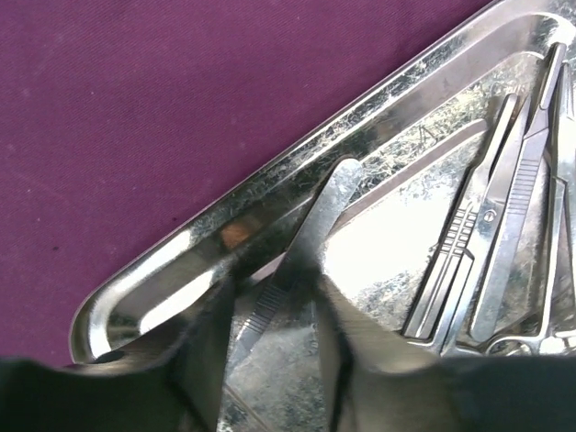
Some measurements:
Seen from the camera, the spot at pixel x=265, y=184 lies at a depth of thirteen centimetres.
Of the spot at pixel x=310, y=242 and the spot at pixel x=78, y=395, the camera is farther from the spot at pixel x=310, y=242.
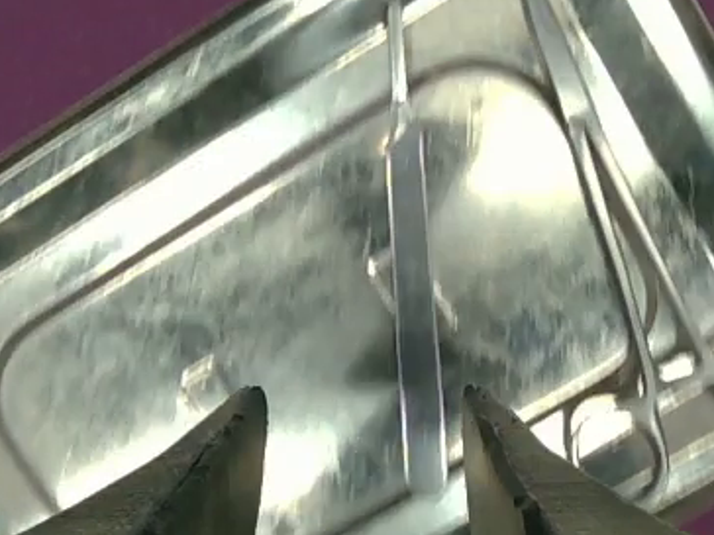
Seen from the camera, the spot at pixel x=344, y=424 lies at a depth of twenty centimetres.
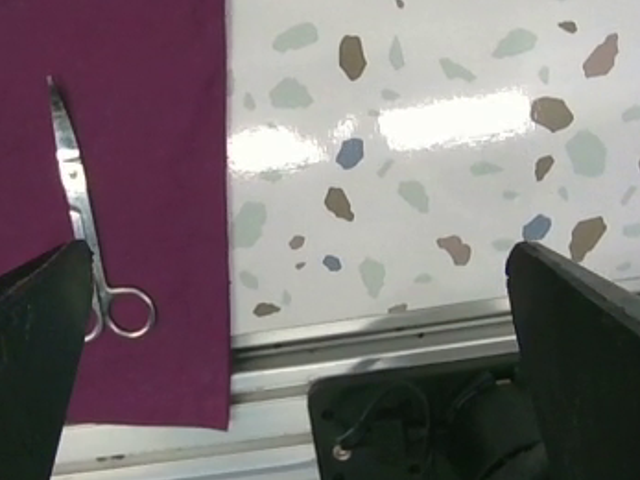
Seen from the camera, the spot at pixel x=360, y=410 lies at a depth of thirty-nine centimetres.
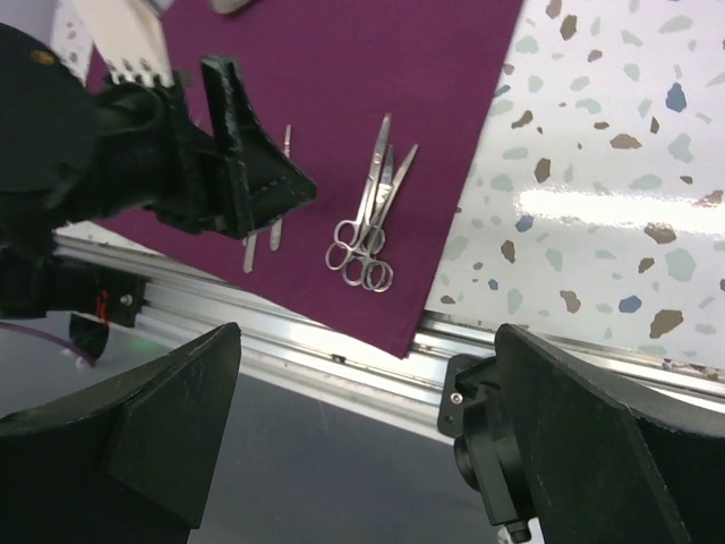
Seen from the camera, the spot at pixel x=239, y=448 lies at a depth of forty-eight centimetres.
